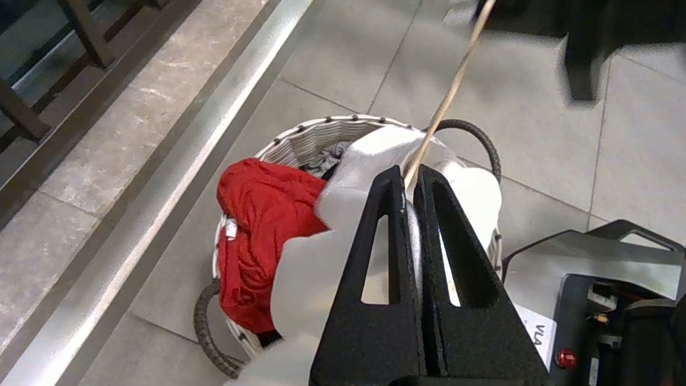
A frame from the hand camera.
Range to the point at (245,187)?
about 49.7 cm
How far is the point at (370,101) from where the picture was taken?
about 104.3 cm
Let me check the distance from the point at (370,101) to the point at (529,88).
about 46.6 cm
Is the point at (588,70) more remote from the camera than the point at (511,184)?
no
Estimate the true distance between the point at (430,83) and the point at (245,187).
about 74.5 cm
Camera-to-point at (529,88) range?
about 113.6 cm
the depth at the point at (172,343)?
about 76.8 cm
How far into the scene is the point at (430,83), counting from the camera?
about 109.4 cm
